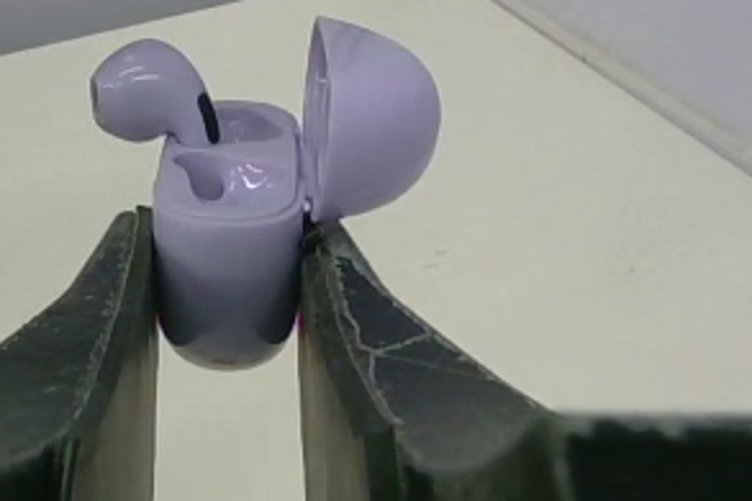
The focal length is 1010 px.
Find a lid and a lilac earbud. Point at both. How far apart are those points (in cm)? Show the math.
Lid: pixel (368, 88), depth ~ 13.0 cm
Lilac earbud: pixel (147, 86), depth ~ 14.4 cm
Difference in the image plane ~ 3.0 cm
Depth difference = 14.4 - 13.0 = 1.4 cm
Distance = sqrt(difference in the image plane**2 + depth difference**2) = sqrt(3.0**2 + 1.4**2) = 3.3 cm
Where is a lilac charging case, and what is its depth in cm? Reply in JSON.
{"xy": [237, 196], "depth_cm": 13.1}
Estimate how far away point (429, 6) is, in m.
0.86
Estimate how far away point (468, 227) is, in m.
0.62
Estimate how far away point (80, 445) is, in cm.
7.0
